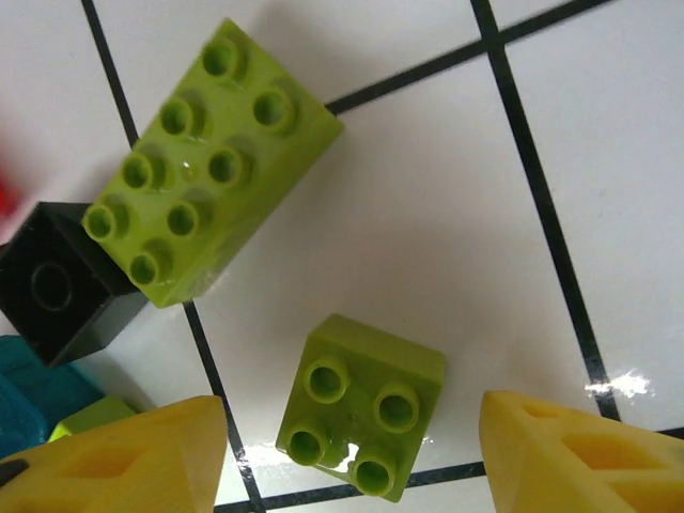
depth reading for the black brick at x=59, y=294: 4.3 in
depth reading for the longer lime brick at x=203, y=160: 3.8 in
depth reading for the teal brick at x=32, y=390: 4.6 in
depth reading for the small lime brick at x=361, y=406: 3.7 in
width across the small lime brick at x=361, y=406: 1.2 in
